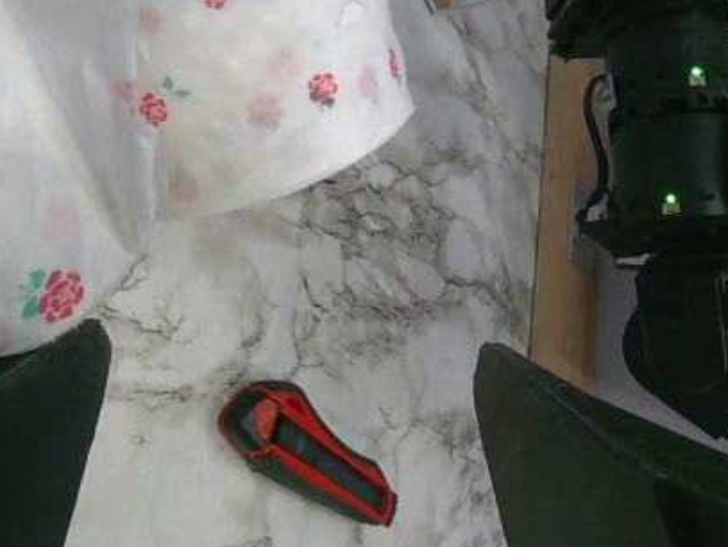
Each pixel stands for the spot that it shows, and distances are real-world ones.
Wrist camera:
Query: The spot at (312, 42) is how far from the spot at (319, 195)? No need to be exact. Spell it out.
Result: Eighteen centimetres.
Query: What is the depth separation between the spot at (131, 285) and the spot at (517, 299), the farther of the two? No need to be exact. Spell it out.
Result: Forty centimetres.
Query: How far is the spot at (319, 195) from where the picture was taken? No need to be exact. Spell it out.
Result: Thirty-seven centimetres.
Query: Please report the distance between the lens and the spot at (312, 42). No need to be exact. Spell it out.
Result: Nineteen centimetres.
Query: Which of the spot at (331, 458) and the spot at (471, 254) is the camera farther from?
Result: The spot at (471, 254).
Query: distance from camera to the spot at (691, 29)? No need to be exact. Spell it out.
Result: Thirty-three centimetres.
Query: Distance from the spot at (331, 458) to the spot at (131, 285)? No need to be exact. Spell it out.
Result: Fourteen centimetres.
